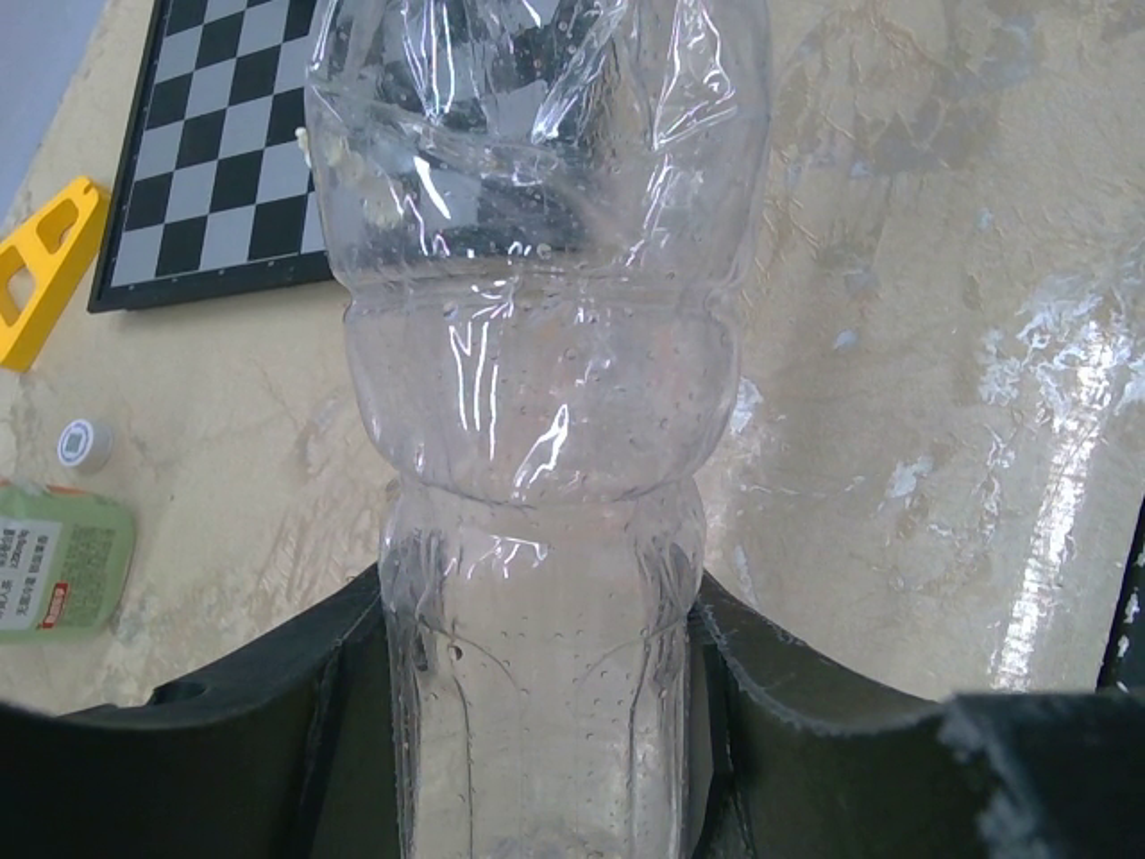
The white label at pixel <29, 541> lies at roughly 33.4 centimeters from the camera.
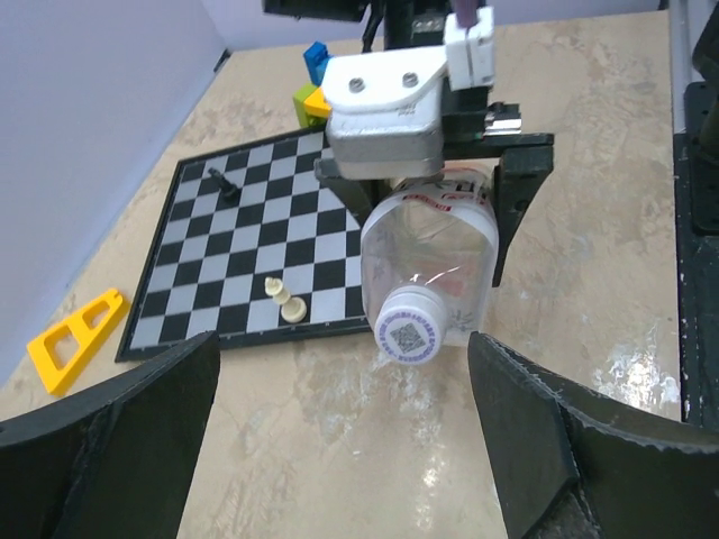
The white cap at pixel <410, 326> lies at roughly 18.2 centimeters from the camera.
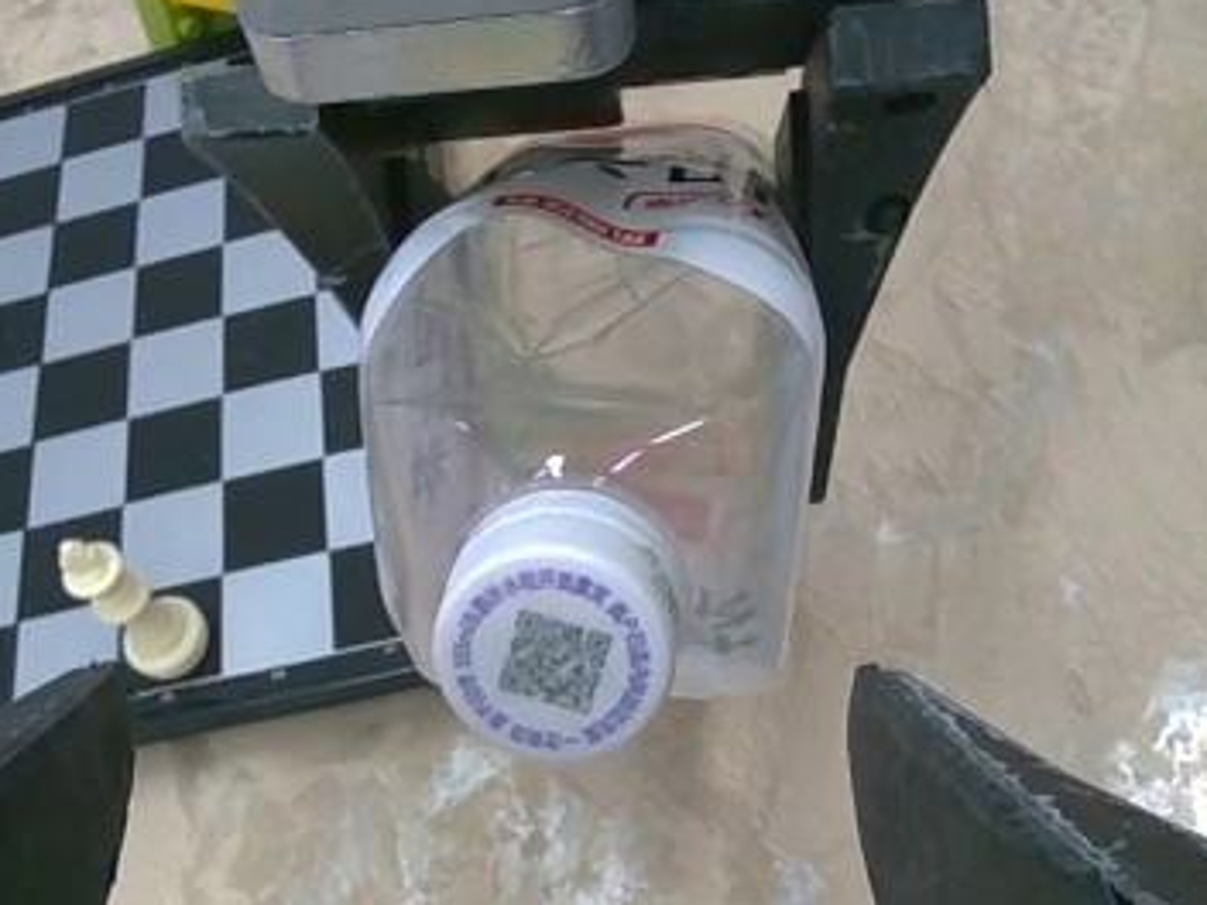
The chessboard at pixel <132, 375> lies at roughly 47.5 centimeters from the camera.
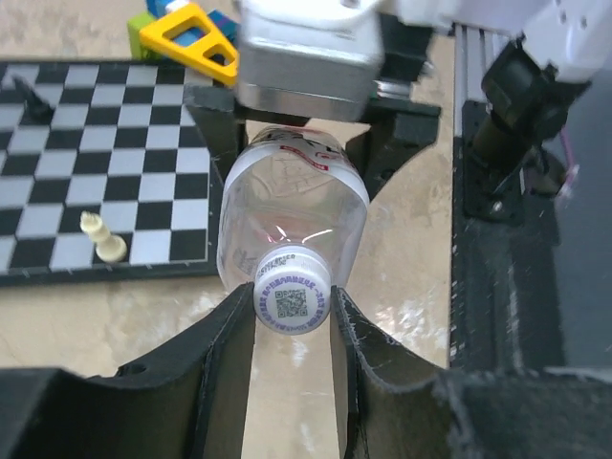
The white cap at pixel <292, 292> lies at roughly 13.5 centimeters from the camera.
